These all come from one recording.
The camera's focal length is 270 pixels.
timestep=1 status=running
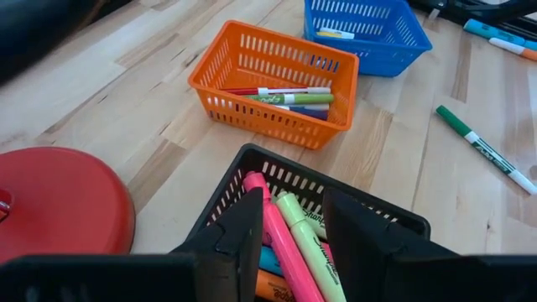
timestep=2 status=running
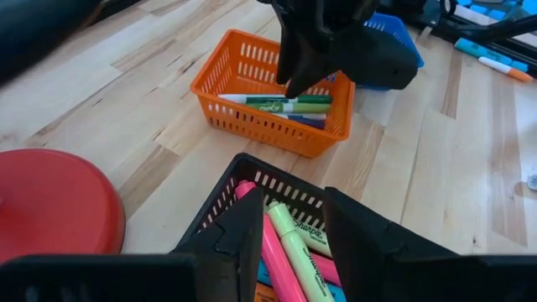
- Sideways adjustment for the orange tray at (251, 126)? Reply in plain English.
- For the fingers to line up with the orange tray at (251, 126), the hand should shift 0.030 m left.
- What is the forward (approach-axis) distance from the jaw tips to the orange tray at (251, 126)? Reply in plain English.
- The gripper's remaining advance to be level with the orange tray at (251, 126) is 0.168 m.
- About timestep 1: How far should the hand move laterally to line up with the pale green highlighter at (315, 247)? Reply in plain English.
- The left-right offset of the pale green highlighter at (315, 247) with respect to the end effector is 0.022 m right.
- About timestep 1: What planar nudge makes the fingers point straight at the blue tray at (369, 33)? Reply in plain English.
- To aim the arm at the blue tray at (369, 33), jog it 0.142 m right and 0.087 m up.
